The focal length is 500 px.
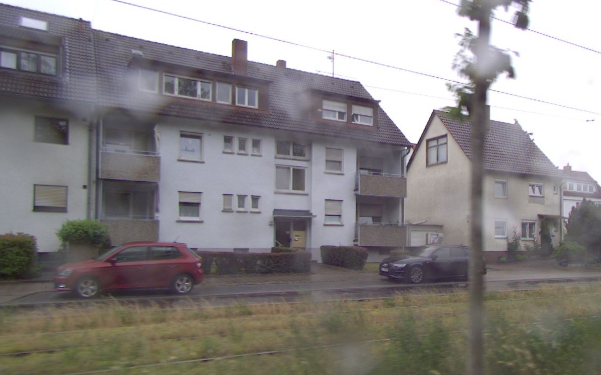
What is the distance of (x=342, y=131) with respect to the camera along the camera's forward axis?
27.5 metres

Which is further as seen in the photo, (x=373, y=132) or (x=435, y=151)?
(x=435, y=151)

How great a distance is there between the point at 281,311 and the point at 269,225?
16.4m

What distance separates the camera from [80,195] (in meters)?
22.5

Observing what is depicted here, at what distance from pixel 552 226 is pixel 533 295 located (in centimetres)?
2607

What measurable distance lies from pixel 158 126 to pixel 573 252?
24.3m

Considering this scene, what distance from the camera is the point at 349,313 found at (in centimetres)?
943

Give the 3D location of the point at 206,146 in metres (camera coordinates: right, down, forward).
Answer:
(-4.42, -1.86, 24.87)

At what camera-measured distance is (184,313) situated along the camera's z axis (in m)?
9.63

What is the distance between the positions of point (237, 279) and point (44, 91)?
11181 mm

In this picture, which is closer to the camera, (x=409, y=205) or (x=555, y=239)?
(x=555, y=239)

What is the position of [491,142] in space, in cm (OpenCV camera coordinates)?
(1394, -323, 3544)

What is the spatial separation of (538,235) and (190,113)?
2353 centimetres

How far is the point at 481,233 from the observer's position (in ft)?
105

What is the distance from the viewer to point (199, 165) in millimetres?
24646

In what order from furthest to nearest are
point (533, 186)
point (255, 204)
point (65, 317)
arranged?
point (533, 186), point (255, 204), point (65, 317)

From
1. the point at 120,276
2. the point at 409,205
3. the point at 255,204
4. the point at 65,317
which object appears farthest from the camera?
the point at 409,205

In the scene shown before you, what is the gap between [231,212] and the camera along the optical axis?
2510cm

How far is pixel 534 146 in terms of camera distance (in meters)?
37.3

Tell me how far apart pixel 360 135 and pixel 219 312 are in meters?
19.7

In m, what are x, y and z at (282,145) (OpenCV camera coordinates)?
(-0.88, -2.10, 26.71)

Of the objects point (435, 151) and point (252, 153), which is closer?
point (252, 153)

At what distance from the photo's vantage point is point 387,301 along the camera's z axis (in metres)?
11.5
